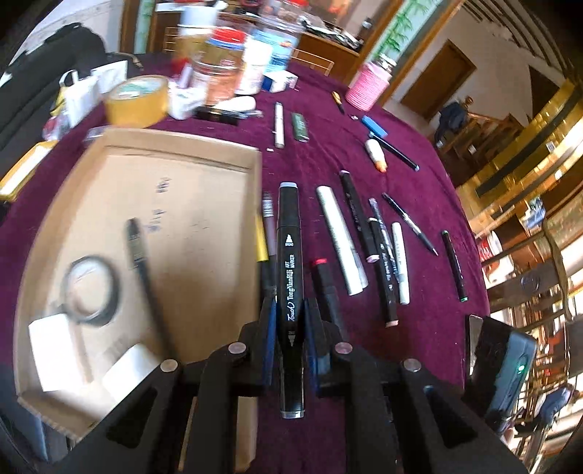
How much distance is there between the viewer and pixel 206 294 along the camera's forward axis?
181 mm

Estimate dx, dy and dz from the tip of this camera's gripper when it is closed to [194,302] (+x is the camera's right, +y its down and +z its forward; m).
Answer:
(-0.081, 0.013, 0.042)

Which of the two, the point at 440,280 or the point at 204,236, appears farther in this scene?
the point at 440,280

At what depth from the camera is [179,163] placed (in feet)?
0.76

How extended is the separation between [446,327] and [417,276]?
0.10 m

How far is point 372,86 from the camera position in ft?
1.49

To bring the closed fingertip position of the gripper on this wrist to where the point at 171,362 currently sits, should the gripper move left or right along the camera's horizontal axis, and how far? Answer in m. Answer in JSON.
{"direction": "left", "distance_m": 0.044}

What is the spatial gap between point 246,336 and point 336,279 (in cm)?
17.1

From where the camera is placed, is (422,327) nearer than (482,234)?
Yes

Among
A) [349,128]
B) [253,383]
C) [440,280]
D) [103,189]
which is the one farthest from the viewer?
[349,128]

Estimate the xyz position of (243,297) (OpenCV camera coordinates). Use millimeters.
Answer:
(-38, 42, 175)

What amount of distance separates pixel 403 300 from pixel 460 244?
298 millimetres

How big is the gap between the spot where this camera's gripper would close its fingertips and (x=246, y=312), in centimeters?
5.1

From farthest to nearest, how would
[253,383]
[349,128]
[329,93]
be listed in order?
[329,93], [349,128], [253,383]

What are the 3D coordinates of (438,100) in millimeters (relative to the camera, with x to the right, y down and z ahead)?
(3235, -3166, 3297)

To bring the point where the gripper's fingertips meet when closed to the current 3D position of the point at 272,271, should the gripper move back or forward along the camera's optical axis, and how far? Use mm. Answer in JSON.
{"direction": "forward", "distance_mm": 82}

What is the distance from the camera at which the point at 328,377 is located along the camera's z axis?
6.6 cm

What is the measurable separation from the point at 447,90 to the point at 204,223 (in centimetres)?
554.2

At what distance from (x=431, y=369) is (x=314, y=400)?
0.19 m

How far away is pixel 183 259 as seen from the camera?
18.6 cm

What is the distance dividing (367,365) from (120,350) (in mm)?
180

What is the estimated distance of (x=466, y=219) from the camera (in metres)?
0.47

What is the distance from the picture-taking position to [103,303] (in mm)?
137

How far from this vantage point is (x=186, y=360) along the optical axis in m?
0.15

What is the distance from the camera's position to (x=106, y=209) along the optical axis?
17.3cm

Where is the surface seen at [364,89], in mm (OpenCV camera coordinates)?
(197, -418, 469)

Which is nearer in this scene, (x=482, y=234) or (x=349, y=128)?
(x=349, y=128)
